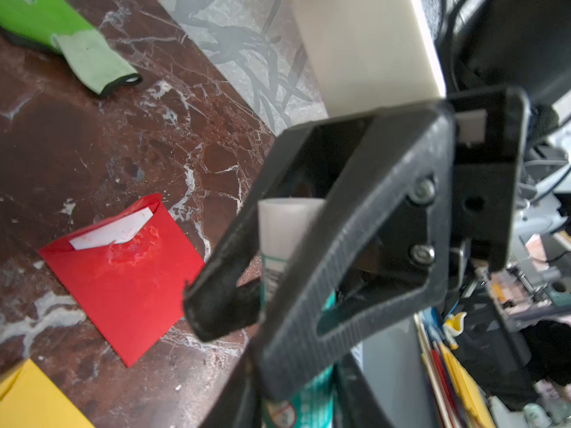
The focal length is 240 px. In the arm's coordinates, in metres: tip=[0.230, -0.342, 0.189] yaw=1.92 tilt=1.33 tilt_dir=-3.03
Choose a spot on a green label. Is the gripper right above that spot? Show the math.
Green label: pixel (319, 398)
Where the gripper would land: (297, 348)
Offset right in the picture ≈ -0.007 m (measured in the arm's xy plane; from this camera angle, the point appears right of the landing spot)
Offset up in the picture ≈ -0.018 m
Picture right, in the arm's axes = (cos(yaw), sin(yaw)) = (cos(1.92), sin(1.92)) = (-0.342, 0.940)
Picture up, in the arm's axes = (-sin(yaw), cos(yaw)) = (-0.940, -0.342)
Move = offset right · picture right + offset up · picture up = -0.007 · (-0.342, 0.940) + (-0.018) · (-0.940, -0.342) = (0.019, 0.000) m
Goal = tip + move = (0.230, -0.342) + (0.019, 0.000) = (0.249, -0.342) m
Length of the move = √(0.019² + 0.000²) = 0.019 m
Lined up (within 0.02 m)? 0.019 < 0.02, so yes
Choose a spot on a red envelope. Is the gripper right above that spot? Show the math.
Red envelope: pixel (123, 282)
Where the gripper would land: (297, 348)
Offset right in the picture ≈ -0.048 m
Offset up in the picture ≈ 0.077 m
Picture right, in the arm's axes = (cos(yaw), sin(yaw)) = (cos(1.92), sin(1.92)) = (-0.342, 0.940)
Picture up, in the arm's axes = (-sin(yaw), cos(yaw)) = (-0.940, -0.342)
Move = offset right · picture right + offset up · picture up = -0.048 · (-0.342, 0.940) + 0.077 · (-0.940, -0.342) = (-0.056, -0.071) m
Goal = tip + move = (0.230, -0.342) + (-0.056, -0.071) = (0.174, -0.413) m
Length of the move = √((-0.056)² + (-0.071)²) = 0.090 m
Lined up (within 0.02 m)? 0.090 ≥ 0.02, so no
